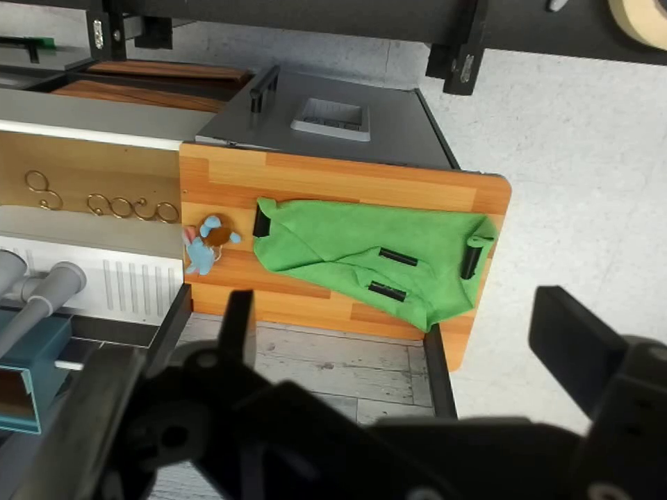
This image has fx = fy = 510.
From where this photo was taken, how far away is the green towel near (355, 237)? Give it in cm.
64.4 cm or so.
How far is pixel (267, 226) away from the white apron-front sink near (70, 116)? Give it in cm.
Estimated: 30.9 cm.
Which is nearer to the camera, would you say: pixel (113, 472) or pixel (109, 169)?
Pixel (113, 472) sits closer.
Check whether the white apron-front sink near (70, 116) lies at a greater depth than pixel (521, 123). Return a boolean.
false
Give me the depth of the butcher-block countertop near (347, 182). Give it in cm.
62.3 cm or so.
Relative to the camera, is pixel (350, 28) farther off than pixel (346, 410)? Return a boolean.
false
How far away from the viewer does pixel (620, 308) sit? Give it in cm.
That's 126.9 cm.
